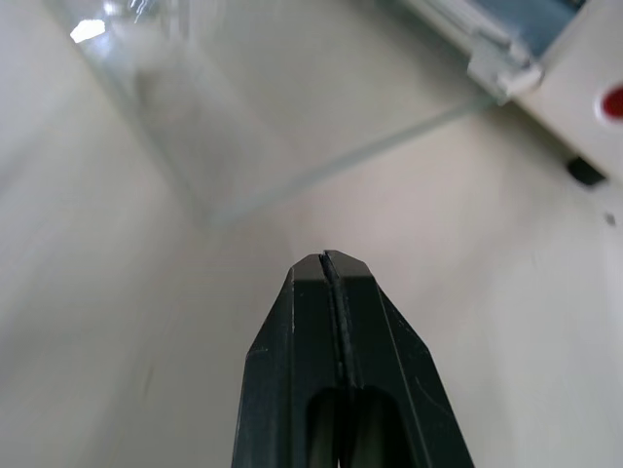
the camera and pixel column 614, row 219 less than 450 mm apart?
yes
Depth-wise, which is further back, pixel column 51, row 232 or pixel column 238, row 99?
Pixel column 238, row 99, by depth.
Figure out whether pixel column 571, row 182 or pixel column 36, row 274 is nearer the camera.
Pixel column 36, row 274 is closest.
